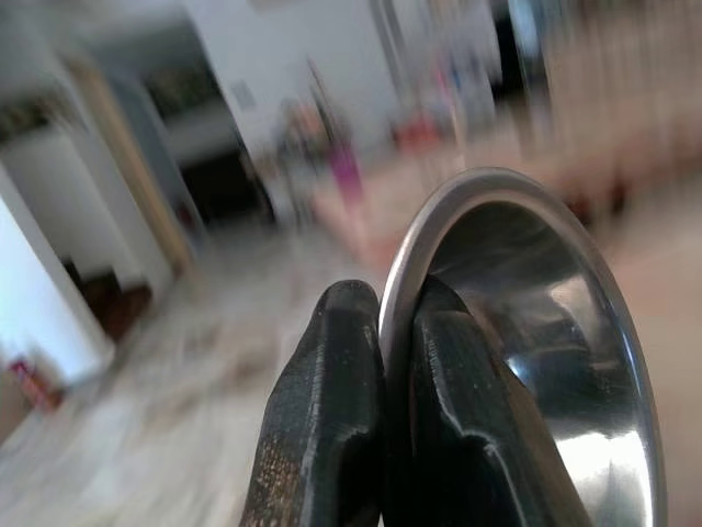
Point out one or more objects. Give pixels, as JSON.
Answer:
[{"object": "steel bowl", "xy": [528, 331]}]

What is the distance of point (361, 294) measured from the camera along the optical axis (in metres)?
0.080

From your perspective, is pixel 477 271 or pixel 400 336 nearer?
pixel 400 336

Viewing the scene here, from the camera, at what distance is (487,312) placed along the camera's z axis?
142 mm

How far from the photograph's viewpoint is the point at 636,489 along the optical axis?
0.430ft

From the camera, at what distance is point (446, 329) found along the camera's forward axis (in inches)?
2.71

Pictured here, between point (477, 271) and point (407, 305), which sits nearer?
point (407, 305)

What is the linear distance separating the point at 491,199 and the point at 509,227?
0.074 feet

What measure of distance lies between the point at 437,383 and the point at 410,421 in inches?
0.52

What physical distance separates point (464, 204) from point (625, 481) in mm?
103

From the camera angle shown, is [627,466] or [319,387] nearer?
[319,387]

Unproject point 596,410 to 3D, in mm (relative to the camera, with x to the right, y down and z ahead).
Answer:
(76, 46, 142)

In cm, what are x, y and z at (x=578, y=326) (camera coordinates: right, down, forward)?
(7.0, 2.0, 14.2)

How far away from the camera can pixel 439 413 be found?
2.37 inches

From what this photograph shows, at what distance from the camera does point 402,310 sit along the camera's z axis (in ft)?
0.254

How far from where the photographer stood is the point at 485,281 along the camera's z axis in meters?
0.138

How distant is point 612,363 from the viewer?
140 mm
